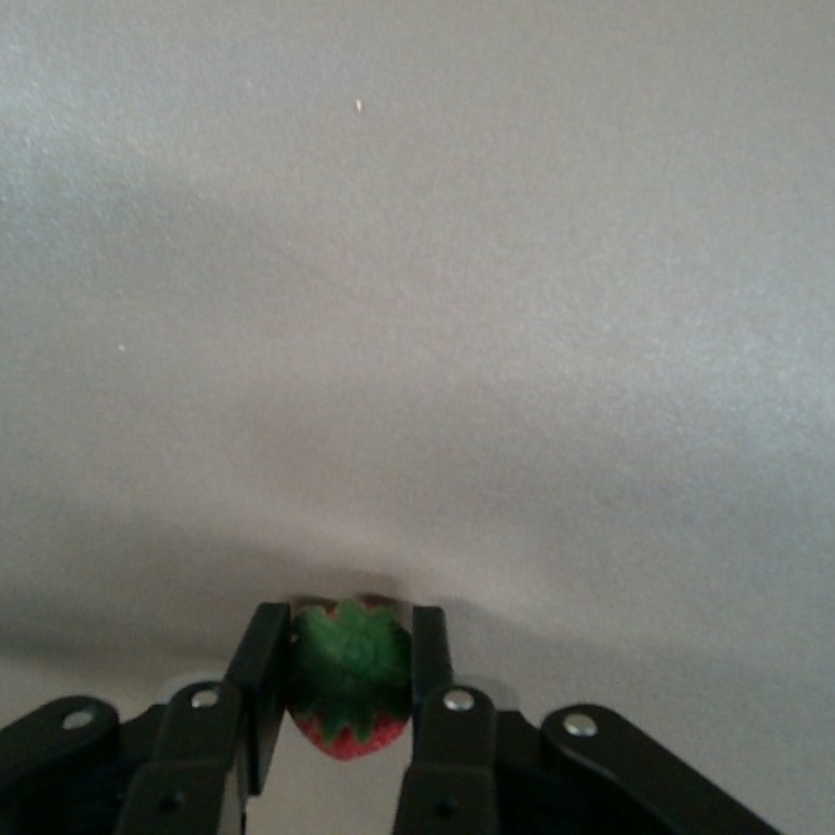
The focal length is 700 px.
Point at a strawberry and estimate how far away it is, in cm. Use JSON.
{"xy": [345, 676], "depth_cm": 14.3}
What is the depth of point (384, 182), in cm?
15.2
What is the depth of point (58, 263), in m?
0.150
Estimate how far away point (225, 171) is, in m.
0.150
